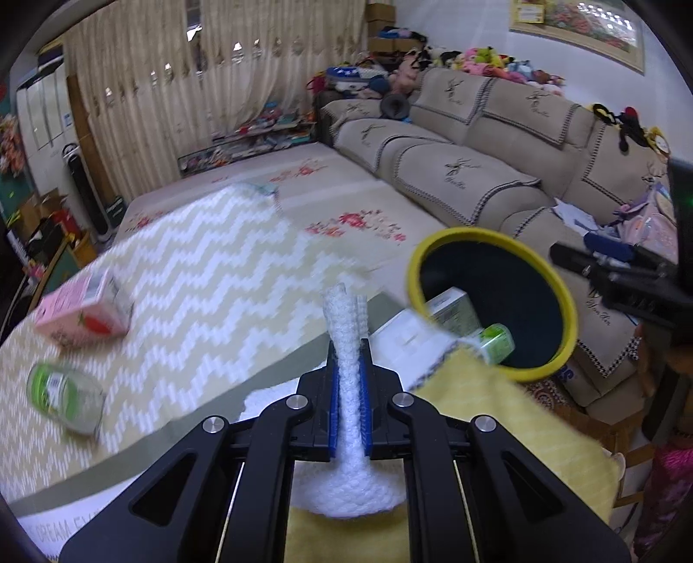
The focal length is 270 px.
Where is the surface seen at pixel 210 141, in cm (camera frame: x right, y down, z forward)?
(-130.2, -140.8, 208.0)

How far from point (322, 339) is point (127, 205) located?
2.842 m

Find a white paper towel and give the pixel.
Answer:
(350, 368)

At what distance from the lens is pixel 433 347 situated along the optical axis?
17.7cm

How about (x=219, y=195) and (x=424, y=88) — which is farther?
(x=424, y=88)

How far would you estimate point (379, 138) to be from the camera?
142.9 centimetres

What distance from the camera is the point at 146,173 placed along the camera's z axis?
1.877 metres

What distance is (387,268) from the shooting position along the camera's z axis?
3.245ft

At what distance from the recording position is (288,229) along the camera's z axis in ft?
0.840

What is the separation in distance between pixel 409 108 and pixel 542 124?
111.4 centimetres

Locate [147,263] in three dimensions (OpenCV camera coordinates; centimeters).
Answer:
(-21.3, -2.4, 23.1)

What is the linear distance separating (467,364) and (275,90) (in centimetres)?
284.5

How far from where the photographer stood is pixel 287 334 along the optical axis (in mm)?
187

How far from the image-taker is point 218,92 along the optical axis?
6.025ft

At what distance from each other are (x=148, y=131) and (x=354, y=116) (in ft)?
6.300

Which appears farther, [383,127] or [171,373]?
[383,127]

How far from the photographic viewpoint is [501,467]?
0.151 feet

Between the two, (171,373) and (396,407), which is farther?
(171,373)
